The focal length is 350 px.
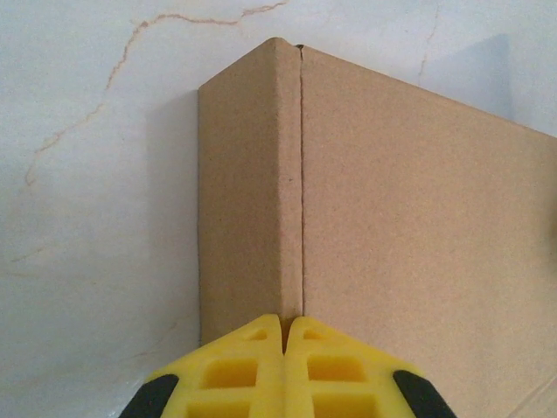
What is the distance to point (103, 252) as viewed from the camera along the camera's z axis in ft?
0.357

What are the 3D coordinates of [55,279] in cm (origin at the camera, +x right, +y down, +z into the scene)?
(-6.6, 2.1, 10.1)

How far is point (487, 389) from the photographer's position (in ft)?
0.560

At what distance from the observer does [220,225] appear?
0.377 feet

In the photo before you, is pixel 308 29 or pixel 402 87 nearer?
pixel 402 87

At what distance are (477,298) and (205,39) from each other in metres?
0.164

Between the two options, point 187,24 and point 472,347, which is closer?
point 187,24

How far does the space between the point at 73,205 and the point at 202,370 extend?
6.8cm

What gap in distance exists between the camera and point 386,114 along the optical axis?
11.6cm

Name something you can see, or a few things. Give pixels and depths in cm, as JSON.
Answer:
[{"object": "box", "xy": [392, 218], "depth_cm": 11.8}]

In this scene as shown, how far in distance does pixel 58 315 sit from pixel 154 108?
2.82 inches

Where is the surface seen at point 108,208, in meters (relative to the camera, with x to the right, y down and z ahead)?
(-0.054, 0.000, 0.110)

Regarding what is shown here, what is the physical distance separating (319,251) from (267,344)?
0.034m

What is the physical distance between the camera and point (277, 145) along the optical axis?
0.300 ft

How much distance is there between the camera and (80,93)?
0.104m

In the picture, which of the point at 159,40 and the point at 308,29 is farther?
the point at 308,29

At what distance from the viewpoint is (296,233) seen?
0.312 feet

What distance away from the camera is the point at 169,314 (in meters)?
0.123
